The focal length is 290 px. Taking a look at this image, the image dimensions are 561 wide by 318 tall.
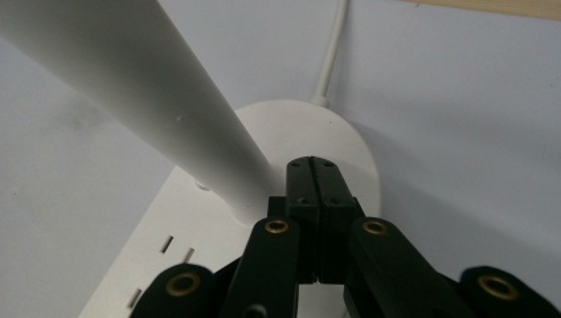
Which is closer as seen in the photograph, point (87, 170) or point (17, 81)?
point (87, 170)

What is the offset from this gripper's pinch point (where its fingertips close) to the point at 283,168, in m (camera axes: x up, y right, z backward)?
(0.003, -0.007, 0.008)

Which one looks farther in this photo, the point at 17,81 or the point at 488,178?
the point at 17,81

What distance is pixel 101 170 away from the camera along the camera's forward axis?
19.5cm

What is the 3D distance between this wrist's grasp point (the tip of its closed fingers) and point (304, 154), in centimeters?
1.2

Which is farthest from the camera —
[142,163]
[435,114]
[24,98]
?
[24,98]

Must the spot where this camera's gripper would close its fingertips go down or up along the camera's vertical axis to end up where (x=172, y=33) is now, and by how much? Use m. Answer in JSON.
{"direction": "up", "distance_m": 0.029}

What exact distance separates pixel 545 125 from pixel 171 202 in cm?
17.2

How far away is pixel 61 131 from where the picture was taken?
225 mm

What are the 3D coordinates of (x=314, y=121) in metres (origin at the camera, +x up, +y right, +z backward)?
(0.016, 0.015, -0.126)

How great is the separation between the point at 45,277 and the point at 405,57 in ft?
0.812

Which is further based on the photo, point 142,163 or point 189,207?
point 142,163

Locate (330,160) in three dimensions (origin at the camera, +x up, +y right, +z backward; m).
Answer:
(-0.001, 0.020, -0.112)

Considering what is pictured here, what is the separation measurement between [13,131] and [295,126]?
260 mm

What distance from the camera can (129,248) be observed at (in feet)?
0.420

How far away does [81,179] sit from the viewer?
0.645 feet

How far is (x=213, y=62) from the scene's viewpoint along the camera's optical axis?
0.209 meters

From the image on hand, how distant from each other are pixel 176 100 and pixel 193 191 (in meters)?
0.082

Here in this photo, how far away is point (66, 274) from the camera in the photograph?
0.167 meters

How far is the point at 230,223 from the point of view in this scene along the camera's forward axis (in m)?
0.118

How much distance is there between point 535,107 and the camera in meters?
0.132

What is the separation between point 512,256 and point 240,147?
0.375 feet

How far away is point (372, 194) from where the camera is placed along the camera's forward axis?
0.106 metres

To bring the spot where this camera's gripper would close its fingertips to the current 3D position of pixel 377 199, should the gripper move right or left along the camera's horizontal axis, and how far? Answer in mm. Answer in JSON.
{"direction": "right", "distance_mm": 27}

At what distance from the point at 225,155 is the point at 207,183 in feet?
0.052

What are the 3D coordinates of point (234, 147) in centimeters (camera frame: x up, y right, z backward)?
(0.3, -1.2, -7.7)

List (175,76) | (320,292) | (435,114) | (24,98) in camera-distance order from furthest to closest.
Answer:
(24,98) > (435,114) > (320,292) > (175,76)
